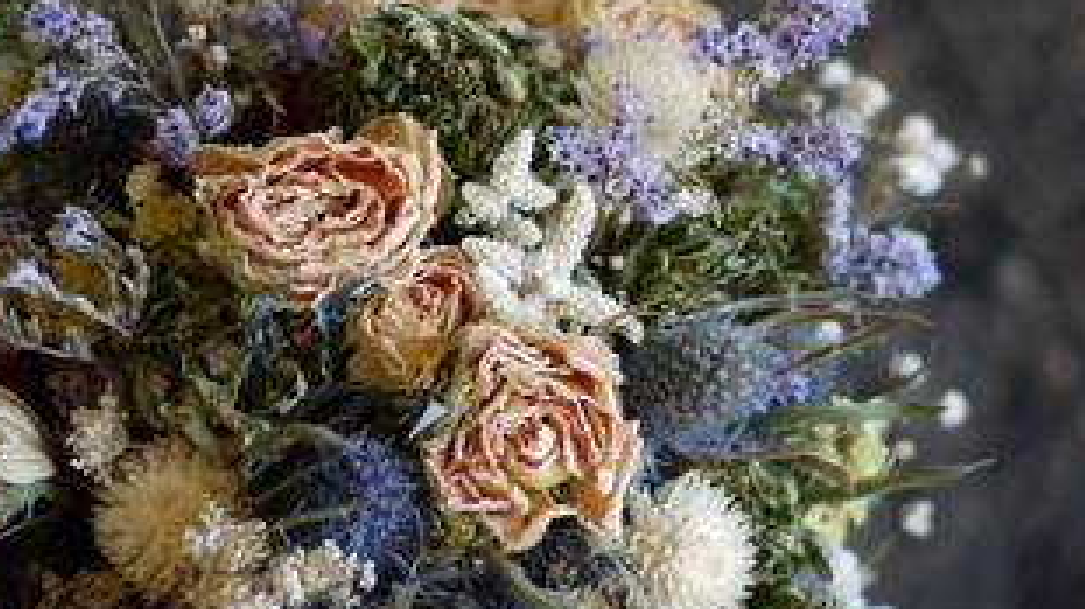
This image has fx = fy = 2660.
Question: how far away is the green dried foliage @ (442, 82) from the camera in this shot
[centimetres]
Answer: 39.6 centimetres

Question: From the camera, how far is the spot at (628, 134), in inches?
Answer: 15.8 inches

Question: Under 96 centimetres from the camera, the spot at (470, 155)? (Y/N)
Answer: Y

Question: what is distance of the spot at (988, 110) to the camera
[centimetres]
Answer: 61.0 centimetres

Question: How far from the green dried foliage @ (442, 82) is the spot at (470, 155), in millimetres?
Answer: 12 millimetres

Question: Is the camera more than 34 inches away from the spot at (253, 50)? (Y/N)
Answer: N

